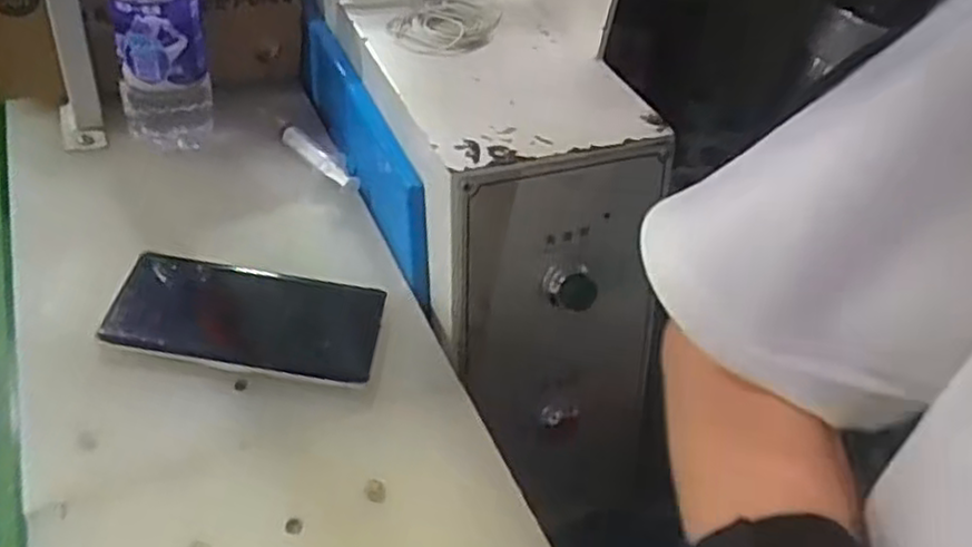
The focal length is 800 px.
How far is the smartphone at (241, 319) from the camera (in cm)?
48.9
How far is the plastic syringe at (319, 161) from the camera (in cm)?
61.6
